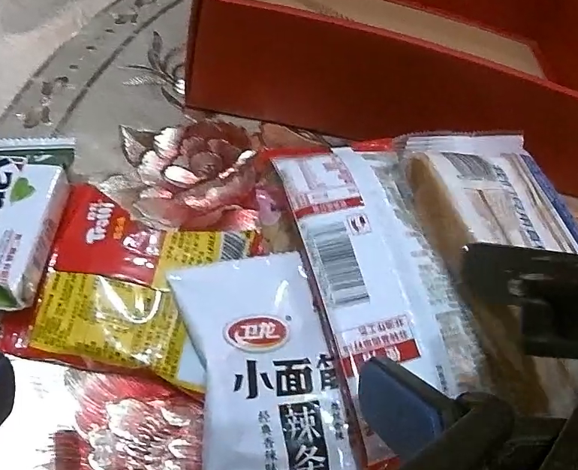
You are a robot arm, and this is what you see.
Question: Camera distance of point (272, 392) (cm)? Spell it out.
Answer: Eighteen centimetres.

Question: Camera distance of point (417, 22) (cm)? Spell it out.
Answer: Forty centimetres.

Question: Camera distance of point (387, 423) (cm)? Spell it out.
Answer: Twelve centimetres.

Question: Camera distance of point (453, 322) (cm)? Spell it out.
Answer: Nineteen centimetres.

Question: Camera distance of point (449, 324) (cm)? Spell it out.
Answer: Nineteen centimetres.

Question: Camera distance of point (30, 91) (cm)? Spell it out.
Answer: Twenty-seven centimetres.

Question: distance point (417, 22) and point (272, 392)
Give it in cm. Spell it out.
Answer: Thirty-two centimetres.

